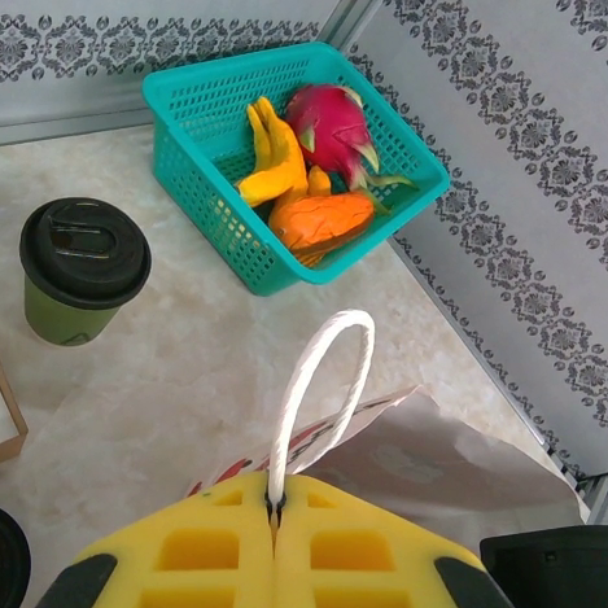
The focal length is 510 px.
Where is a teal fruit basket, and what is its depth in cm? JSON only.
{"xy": [218, 130], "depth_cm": 62.4}
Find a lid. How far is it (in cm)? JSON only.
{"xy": [86, 253], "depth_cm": 34.3}
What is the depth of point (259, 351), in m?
0.526
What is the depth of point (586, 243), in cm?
62.5
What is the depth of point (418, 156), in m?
0.680
